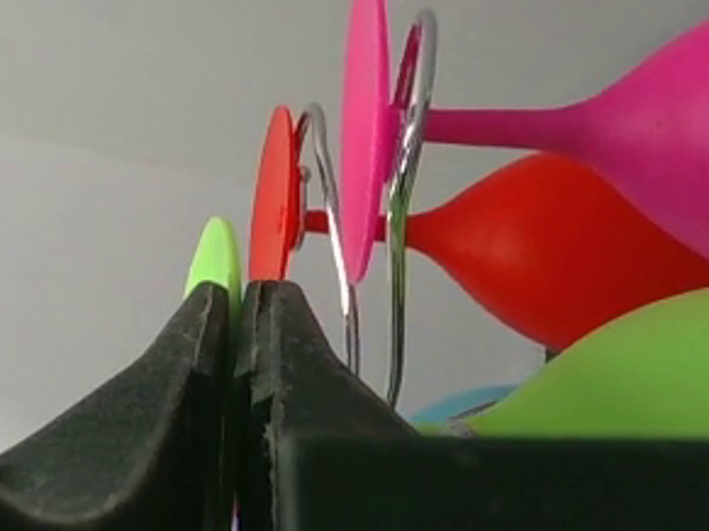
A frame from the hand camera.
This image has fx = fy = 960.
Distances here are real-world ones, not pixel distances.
(1) Next, the distance between pixel (581, 81) and pixel (503, 193). Round it. Reply in plain English.
Solution: The distance separating pixel (581, 81) and pixel (503, 193) is roughly 24 centimetres.
(2) Next, the distance between pixel (500, 196) and pixel (600, 10). Round it. Reply in plain English.
Solution: The distance separating pixel (500, 196) and pixel (600, 10) is roughly 19 centimetres.
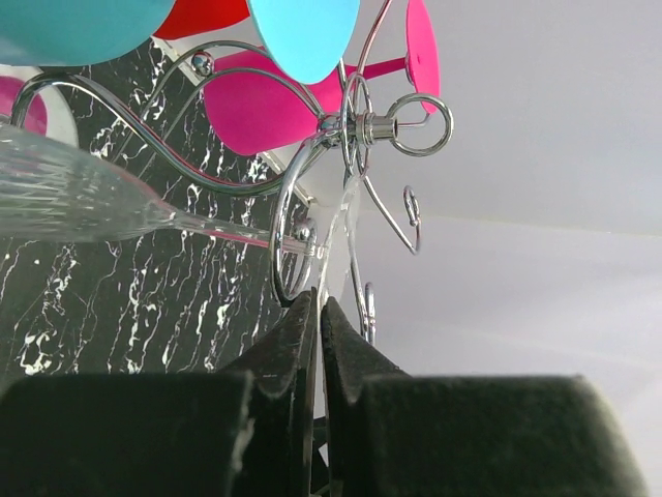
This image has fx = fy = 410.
(3) Next, the distance between pixel (549, 230) and pixel (433, 297). Round it. Reply in plain English.
Solution: The distance separating pixel (549, 230) and pixel (433, 297) is roughly 27 centimetres.
(4) Next, the distance between pixel (622, 57) and pixel (399, 313). Round it. Reply in plain English.
Solution: The distance separating pixel (622, 57) and pixel (399, 313) is roughly 58 centimetres.
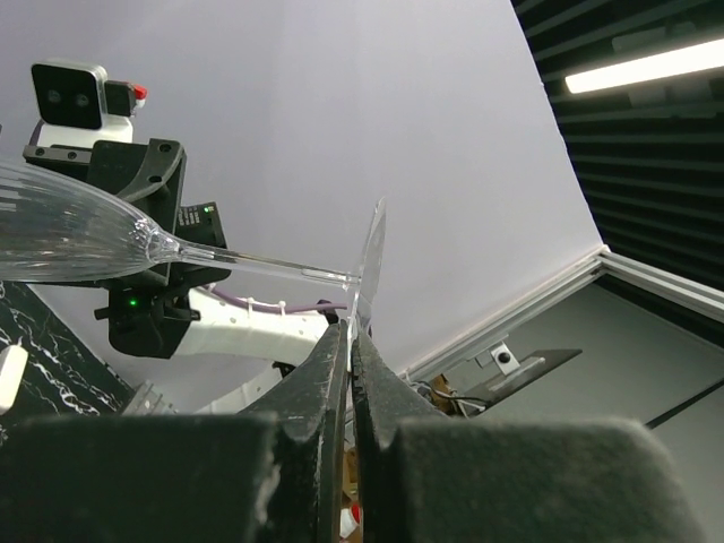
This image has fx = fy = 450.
(5) Next, the distance between pixel (672, 498) and pixel (128, 290). Round it. Reply in plain English.
Solution: The distance separating pixel (672, 498) and pixel (128, 290) is roughly 42 centimetres.
(6) Next, the distance between pixel (589, 155) and pixel (179, 172). Round it. Reply in plain English.
Solution: The distance separating pixel (589, 155) and pixel (179, 172) is roughly 330 centimetres.
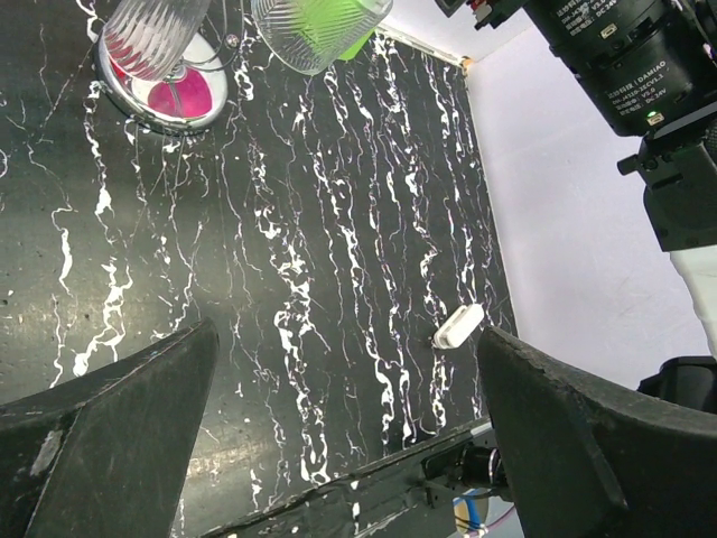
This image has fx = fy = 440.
(7) Next, the distance between pixel (373, 209) and pixel (143, 483). Round it. Reply in plain English.
Solution: The distance separating pixel (373, 209) and pixel (143, 483) is roughly 61 centimetres.
(8) Next, the distance between pixel (211, 456) and pixel (204, 116). Round it. Reply in plain English.
Solution: The distance separating pixel (211, 456) and pixel (204, 116) is roughly 38 centimetres.
